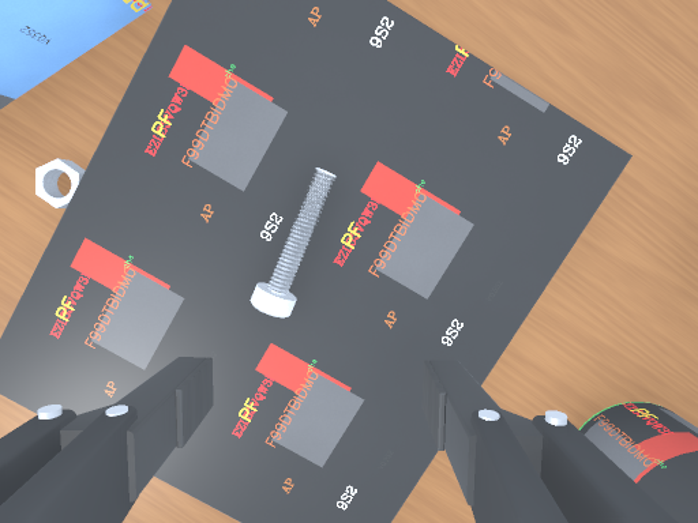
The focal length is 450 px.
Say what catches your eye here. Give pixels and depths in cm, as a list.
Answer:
- bolt [288, 264]: 15.7 cm
- box [374, 271]: 16.8 cm
- nut [51, 181]: 20.6 cm

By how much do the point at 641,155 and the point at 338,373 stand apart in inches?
6.75

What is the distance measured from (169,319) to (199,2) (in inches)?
4.50

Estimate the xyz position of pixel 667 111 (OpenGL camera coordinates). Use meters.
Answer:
(0.146, 0.069, -0.206)

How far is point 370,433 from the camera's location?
17.6 centimetres

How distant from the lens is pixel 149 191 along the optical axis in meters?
0.164

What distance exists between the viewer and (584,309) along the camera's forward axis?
0.218 metres

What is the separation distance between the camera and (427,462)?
0.177 metres

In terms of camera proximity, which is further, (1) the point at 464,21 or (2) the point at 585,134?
(1) the point at 464,21

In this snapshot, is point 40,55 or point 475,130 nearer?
point 475,130

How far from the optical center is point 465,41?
0.663ft

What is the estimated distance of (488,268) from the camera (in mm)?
167

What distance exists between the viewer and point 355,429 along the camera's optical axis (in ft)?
0.576

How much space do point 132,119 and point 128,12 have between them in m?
0.068

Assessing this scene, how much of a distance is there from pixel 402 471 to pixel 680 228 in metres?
0.172

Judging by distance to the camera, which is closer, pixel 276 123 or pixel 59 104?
pixel 276 123

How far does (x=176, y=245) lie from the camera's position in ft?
0.546

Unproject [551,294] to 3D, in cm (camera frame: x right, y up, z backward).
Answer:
(9.8, -1.6, -21.7)
